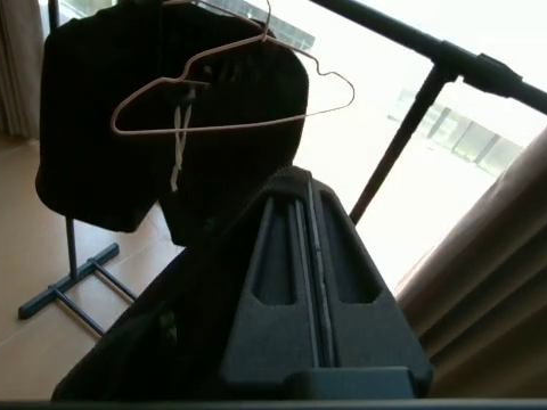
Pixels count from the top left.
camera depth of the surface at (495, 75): 16 inches
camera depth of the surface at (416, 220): 47 inches
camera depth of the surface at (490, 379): 37 inches
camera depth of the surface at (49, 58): 22 inches
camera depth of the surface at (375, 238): 51 inches
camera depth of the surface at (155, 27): 22 inches
